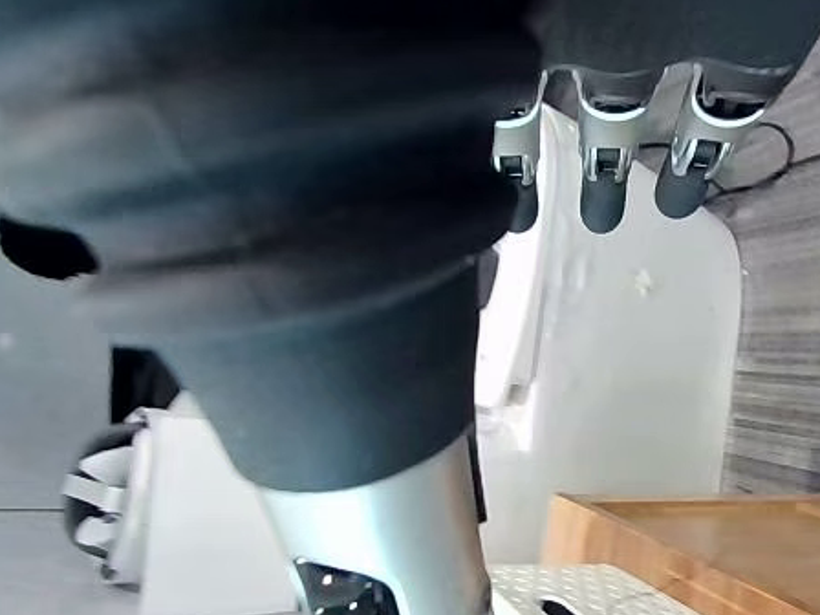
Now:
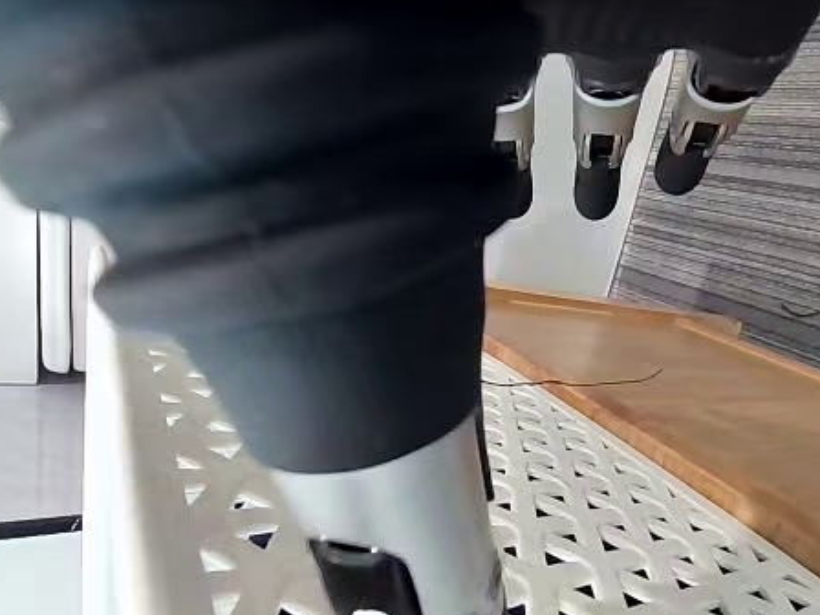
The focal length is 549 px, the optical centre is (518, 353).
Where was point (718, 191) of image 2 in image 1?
[805, 388]
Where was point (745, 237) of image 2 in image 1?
out of view
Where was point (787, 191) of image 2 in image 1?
out of view
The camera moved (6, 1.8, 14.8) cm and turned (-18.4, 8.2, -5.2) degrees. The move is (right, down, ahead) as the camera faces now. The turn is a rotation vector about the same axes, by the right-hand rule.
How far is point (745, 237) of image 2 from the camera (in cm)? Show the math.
Match in image 1: out of view, so can't triangulate
Depth by eye: about 65.5 cm
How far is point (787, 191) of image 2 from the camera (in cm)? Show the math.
Match in image 1: out of view, so can't triangulate
Depth by eye: about 61.5 cm
